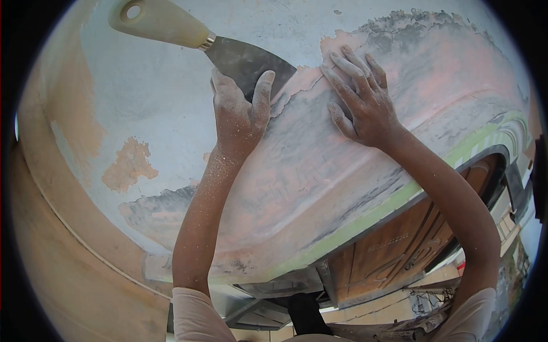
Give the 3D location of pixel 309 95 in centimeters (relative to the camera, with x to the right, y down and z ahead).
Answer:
(4.1, -11.2, 21.4)

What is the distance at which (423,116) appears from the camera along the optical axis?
0.742 ft

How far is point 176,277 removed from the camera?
228mm

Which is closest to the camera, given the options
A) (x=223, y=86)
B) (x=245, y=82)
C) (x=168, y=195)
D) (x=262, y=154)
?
(x=223, y=86)

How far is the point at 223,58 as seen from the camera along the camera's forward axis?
0.12 metres

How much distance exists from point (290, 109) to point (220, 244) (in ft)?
1.31

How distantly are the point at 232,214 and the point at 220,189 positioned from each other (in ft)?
0.53

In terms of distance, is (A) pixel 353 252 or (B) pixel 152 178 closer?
(B) pixel 152 178

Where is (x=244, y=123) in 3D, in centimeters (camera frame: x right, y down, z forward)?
(-3.5, -5.6, 17.2)

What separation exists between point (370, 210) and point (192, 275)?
30.1cm

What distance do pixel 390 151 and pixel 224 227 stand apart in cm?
37.4

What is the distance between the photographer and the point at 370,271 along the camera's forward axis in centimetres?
105.3

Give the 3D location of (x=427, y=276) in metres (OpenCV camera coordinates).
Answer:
(2.108, 1.392, 1.497)

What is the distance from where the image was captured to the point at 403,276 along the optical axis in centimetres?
158.9

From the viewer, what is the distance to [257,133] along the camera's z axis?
191 millimetres

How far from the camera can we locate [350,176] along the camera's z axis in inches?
11.95

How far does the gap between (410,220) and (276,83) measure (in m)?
0.83

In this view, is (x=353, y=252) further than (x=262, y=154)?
Yes

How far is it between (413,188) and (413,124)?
0.12 meters

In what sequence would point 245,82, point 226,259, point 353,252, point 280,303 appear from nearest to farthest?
point 245,82
point 226,259
point 353,252
point 280,303

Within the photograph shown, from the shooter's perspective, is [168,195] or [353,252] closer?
[168,195]

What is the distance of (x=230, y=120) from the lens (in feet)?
0.55

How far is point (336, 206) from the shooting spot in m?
0.30
